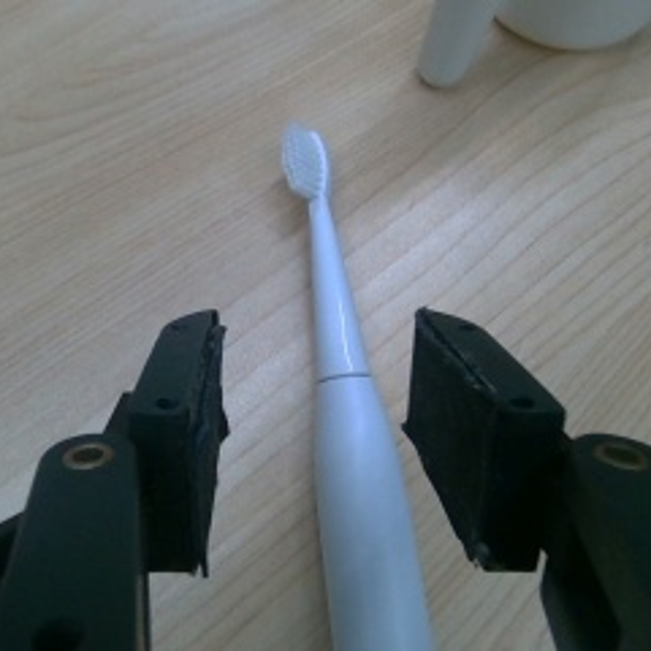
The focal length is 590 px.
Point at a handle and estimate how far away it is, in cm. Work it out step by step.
Position in the image: (443, 69)
Edges: (430, 29), (476, 47)
Size in the image = √((476 − 430)² + (47 − 29)²) = 49 px
Actual size ≈ 1.6 cm
Depth = focal length × actual size / size in the image = 590 × 1.6 / 49 = 19.3 cm
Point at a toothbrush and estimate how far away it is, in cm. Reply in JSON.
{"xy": [375, 603], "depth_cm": 14.2}
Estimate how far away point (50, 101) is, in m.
0.207
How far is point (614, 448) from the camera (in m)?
0.069
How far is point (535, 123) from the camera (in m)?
0.203
